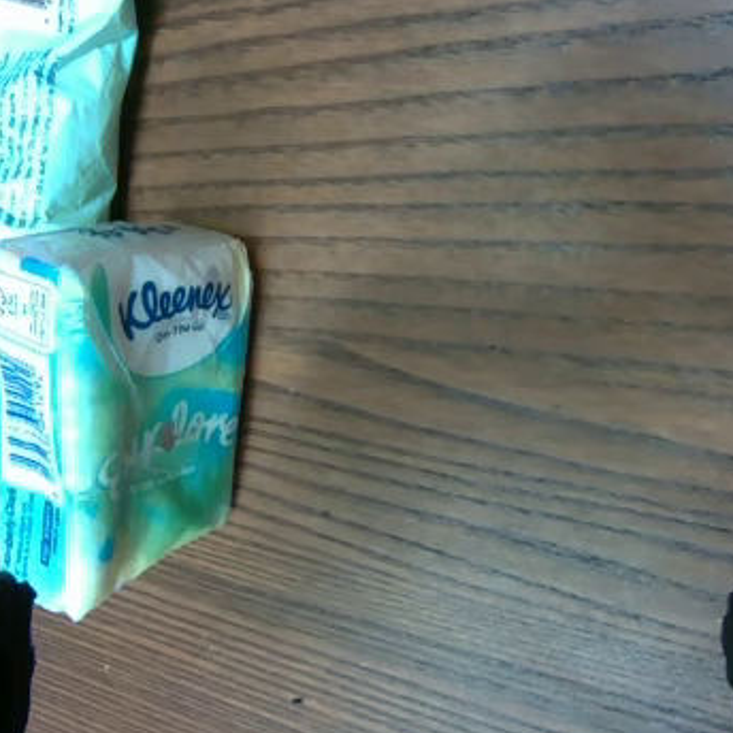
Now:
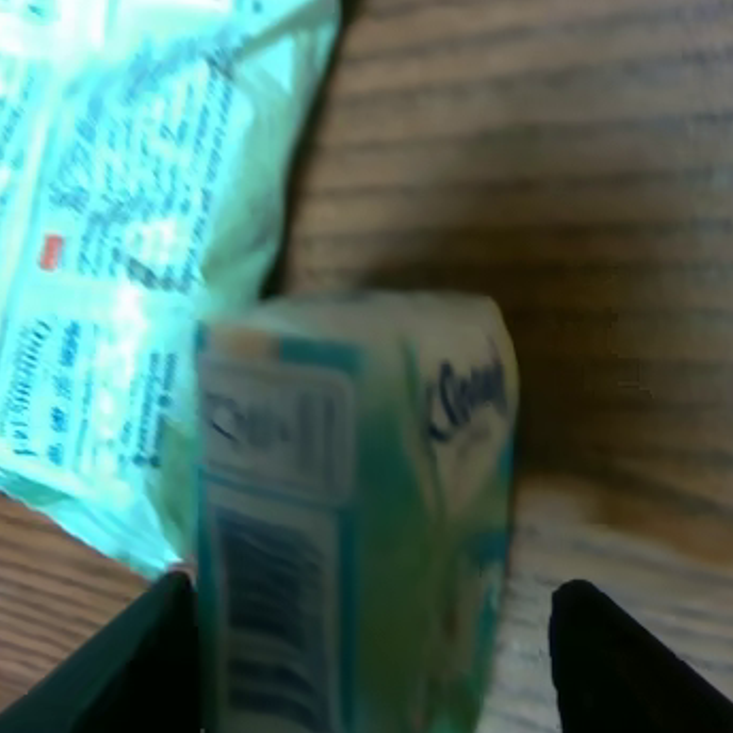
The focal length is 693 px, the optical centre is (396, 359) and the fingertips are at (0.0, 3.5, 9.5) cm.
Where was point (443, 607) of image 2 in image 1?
[156, 428]
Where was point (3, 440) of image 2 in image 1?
out of view
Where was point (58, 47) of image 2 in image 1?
out of view
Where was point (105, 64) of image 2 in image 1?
out of view
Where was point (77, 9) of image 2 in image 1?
out of view
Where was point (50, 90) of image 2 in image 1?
out of view
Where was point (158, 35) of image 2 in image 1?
[10, 49]
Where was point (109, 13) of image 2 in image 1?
out of view
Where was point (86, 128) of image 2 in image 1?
out of view
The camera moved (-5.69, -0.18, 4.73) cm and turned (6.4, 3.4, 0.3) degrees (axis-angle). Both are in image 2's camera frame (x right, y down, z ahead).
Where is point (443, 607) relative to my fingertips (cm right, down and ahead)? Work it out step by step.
In image 1: (156, 428)
Lens distortion: small
Corrected for the turn = (156, 428) rotated by (-6.4, -3.4, -0.3) degrees = (105, 511)
Parallax in x = 105 - 443 = -338 px
Pixels from centre = 105 - 396 = -291 px
Depth = (focal length · move right - pixels from centre · move ahead) / parallax = (693 · (-5.69) - (-291) · 4.73) / (-338) = (-3943.17 - (-1376.43)) / (-338) = -2566.74 / (-338) = 7.6 cm
Right of the camera = (x - centre x) · depth / focal length = (443 - 396) · 7.6 / 693 = 0.5 cm
Down from the camera = (y - centre y) · depth / focal length = (607 - 359) · 7.6 / 693 = 2.7 cm
Offset = (right, down, depth) - fingertips = (0.5, 2.7, 7.6) - (0.0, 3.5, 9.5) = (0.5, -0.8, -1.9) cm
If I closed now, would that point be between the fingertips? maybe
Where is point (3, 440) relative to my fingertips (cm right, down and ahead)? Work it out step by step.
In image 1: out of view, so can't triangulate
Depth ≈ 10.2 cm
Right of the camera = (x - centre x) · depth / focal length = (3 - 396) · 10.2 / 693 = -5.8 cm
Down from the camera = (y - centre y) · depth / focal length = (440 - 359) · 10.2 / 693 = 1.2 cm
Offset = (right, down, depth) - fingertips = (-5.8, 1.2, 10.2) - (0.0, 3.5, 9.5) = (-5.8, -2.3, 0.7) cm
If I closed now, would that point be between the fingertips? no
